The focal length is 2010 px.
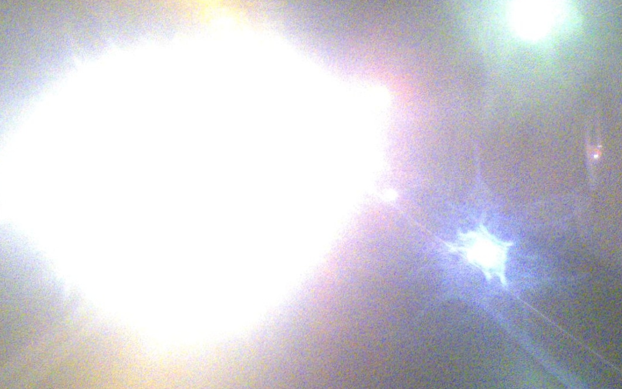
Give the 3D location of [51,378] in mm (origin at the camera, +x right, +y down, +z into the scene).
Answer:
(-1649, 1162, 12837)

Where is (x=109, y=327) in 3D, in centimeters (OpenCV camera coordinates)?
(-165, 108, 1645)

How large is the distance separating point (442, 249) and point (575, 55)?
3.16 metres

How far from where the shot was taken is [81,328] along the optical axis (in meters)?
16.3

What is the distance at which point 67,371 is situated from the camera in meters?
13.3

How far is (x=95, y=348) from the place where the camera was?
14.8m

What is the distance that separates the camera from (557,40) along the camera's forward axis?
86.5 feet

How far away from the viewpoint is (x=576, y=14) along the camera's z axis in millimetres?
26241

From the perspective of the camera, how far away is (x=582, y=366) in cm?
1371

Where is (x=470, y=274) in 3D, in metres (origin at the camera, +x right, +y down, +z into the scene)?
(1.78, 0.89, 22.54)

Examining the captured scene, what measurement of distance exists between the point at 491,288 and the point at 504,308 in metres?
2.23

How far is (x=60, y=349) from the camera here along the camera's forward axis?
48.8 ft

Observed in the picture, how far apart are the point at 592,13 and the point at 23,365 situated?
42.5 feet

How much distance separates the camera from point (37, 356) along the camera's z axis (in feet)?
46.4

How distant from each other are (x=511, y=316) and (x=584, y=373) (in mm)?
4329

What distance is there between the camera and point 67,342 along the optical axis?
1500 cm
